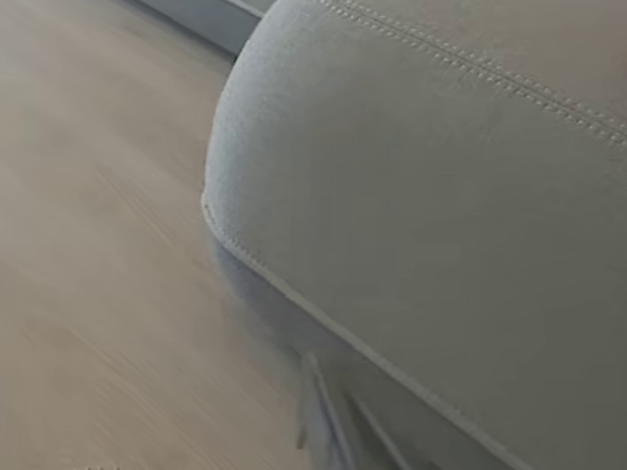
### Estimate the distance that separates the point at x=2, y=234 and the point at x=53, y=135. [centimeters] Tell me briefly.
About 21.2cm, straight-line.

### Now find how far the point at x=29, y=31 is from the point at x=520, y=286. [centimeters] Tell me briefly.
Around 90.5cm, point to point.

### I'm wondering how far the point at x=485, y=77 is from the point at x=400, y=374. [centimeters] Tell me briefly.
Somewhere around 21.9cm.

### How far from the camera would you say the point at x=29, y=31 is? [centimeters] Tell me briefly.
Roughly 114.4cm from the viewpoint.

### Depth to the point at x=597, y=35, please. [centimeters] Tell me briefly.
It's about 53.8cm away.

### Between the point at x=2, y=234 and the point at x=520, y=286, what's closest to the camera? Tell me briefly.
The point at x=520, y=286 is closer.

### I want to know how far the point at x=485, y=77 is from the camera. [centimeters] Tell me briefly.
Depth: 51.7cm.

